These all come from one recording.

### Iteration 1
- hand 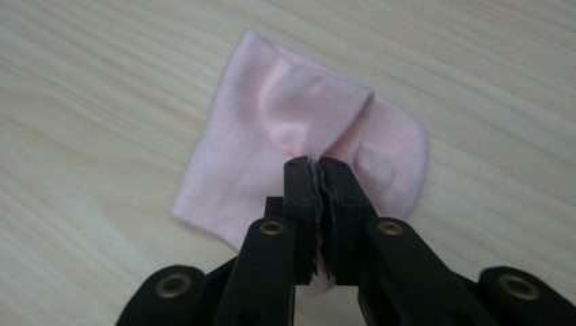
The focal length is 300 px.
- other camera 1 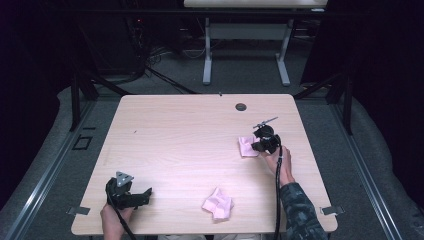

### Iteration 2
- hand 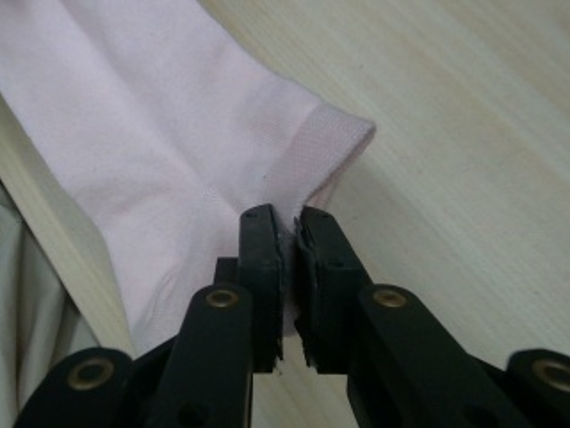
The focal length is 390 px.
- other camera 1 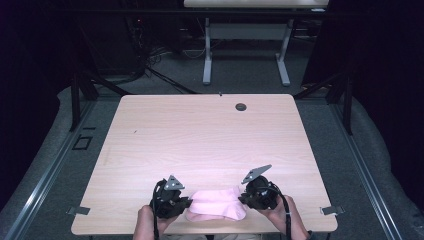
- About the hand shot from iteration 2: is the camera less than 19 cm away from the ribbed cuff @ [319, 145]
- Yes
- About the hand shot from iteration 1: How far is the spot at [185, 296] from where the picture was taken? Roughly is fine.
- It's 5 cm away.
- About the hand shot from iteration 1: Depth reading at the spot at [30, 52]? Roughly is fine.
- It's roughly 16 cm from the lens.
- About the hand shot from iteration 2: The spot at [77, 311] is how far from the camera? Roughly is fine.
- Somewhere near 20 cm.
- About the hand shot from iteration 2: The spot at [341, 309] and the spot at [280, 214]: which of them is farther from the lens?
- The spot at [280, 214].
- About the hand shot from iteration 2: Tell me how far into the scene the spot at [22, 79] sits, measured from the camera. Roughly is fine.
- 13 cm.
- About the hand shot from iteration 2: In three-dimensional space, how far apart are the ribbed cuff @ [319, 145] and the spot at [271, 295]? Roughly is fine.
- About 4 cm apart.
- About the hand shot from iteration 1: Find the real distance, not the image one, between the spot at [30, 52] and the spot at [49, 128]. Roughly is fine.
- Around 5 cm.
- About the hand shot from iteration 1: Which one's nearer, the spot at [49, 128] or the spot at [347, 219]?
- The spot at [347, 219] is closest.
